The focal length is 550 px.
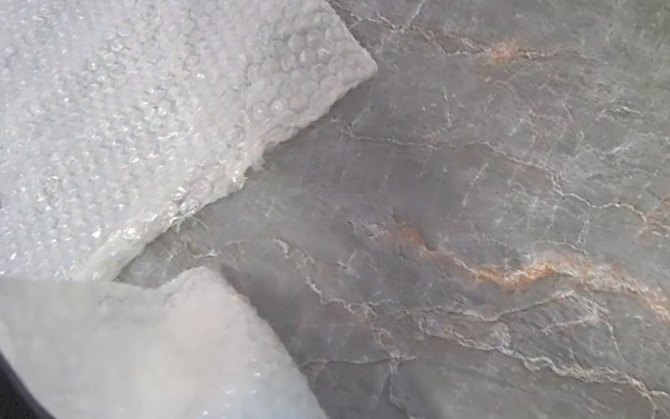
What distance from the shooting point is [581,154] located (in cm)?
22.9

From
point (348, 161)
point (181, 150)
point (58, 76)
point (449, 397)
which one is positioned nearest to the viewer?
point (449, 397)

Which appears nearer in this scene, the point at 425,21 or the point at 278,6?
the point at 425,21

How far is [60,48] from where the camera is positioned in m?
0.477

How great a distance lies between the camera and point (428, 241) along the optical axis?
250 millimetres

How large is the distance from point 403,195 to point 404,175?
0.034 feet

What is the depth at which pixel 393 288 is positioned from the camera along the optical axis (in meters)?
0.249

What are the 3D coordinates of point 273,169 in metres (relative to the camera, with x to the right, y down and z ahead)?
(-0.028, -0.018, 0.320)

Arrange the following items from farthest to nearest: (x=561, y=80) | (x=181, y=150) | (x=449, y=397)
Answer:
1. (x=181, y=150)
2. (x=561, y=80)
3. (x=449, y=397)

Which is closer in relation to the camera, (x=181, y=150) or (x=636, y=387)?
(x=636, y=387)

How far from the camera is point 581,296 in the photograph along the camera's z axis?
20.2 cm

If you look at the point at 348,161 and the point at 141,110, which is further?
the point at 141,110

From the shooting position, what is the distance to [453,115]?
10.80 inches

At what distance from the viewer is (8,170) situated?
437mm

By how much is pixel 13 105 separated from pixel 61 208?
11.3 centimetres

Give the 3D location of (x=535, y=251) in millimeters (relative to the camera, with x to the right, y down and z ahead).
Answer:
(84, 16, 221)

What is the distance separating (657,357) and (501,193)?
0.096 metres

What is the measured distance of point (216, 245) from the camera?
1.036 feet

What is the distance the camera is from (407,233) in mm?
258

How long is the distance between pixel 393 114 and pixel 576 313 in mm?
139

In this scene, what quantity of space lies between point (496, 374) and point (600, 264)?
59mm

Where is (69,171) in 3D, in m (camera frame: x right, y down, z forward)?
(-0.154, -0.017, 0.405)

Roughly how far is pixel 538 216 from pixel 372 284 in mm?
80
